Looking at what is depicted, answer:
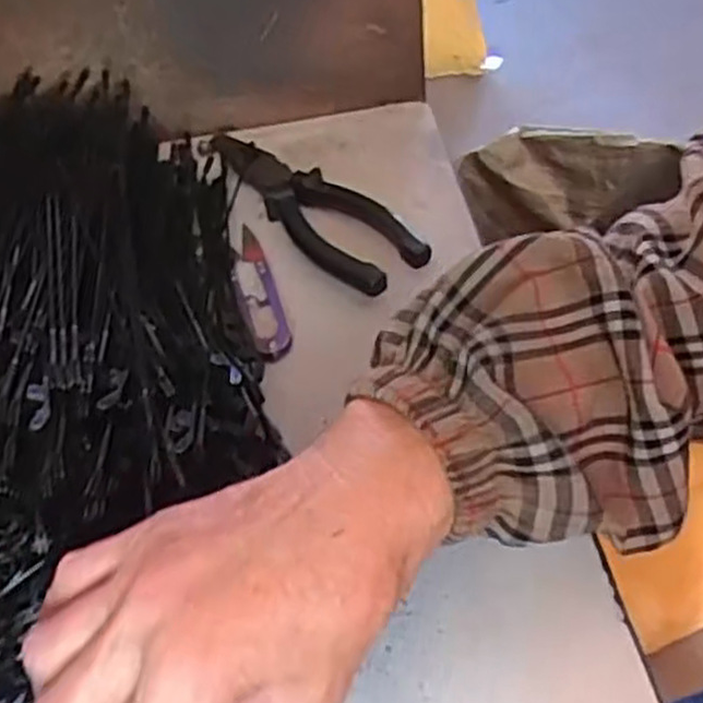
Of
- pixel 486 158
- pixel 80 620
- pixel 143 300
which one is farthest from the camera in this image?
pixel 486 158

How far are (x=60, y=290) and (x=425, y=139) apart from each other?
0.850ft

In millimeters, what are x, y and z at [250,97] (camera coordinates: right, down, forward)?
(-64, -161, 537)

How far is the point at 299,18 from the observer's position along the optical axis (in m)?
0.499

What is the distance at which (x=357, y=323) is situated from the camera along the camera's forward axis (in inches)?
16.76

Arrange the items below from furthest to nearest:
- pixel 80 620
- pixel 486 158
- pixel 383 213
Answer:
pixel 486 158 > pixel 383 213 > pixel 80 620

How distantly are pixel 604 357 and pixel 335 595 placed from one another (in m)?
0.120

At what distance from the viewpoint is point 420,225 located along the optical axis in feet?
1.555

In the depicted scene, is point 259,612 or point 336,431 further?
point 336,431

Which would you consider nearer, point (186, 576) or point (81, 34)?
point (186, 576)

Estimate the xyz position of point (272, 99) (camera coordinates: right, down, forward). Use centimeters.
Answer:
(-5.0, -16.0, 53.9)

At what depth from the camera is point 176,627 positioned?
246 millimetres

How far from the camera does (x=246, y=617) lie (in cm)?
24.9

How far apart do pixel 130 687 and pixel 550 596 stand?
156 mm

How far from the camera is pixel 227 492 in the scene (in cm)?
29.0

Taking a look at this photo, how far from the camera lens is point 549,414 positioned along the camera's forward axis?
11.15 inches

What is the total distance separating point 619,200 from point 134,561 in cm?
62.8

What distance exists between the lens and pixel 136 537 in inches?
11.35

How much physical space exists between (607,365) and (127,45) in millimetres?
360

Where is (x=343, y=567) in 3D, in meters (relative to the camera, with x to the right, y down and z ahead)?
(-0.002, 0.064, 0.255)

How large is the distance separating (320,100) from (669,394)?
1.116ft

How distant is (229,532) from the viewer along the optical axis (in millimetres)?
269

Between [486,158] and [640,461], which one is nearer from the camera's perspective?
[640,461]
